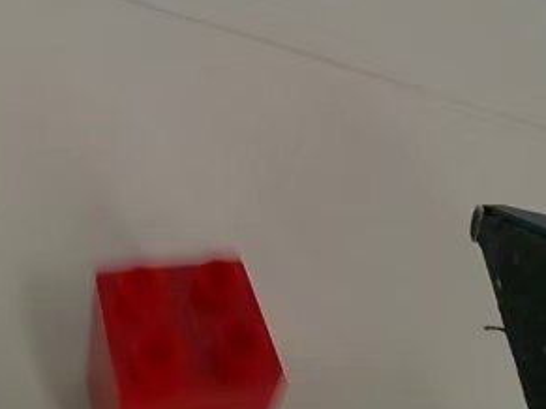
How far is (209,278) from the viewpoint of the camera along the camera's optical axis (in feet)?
0.493

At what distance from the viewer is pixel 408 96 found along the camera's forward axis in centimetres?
29.0

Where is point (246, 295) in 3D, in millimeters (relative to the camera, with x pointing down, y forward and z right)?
(18, 151, -6)

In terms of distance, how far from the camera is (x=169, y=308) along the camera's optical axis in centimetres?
14.5

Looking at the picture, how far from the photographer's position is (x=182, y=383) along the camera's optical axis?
134 millimetres

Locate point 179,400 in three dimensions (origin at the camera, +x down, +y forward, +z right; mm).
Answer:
(35, 132, -17)

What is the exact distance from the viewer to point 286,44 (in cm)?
30.1

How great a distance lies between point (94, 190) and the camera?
214 mm

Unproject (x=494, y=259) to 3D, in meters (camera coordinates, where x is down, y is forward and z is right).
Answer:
(0.007, 0.101, 0.029)

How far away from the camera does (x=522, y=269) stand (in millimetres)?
94

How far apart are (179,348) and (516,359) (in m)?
0.064

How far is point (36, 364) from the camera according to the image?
166 mm

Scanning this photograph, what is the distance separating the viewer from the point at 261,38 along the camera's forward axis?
302 millimetres

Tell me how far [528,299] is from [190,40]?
22.0 cm
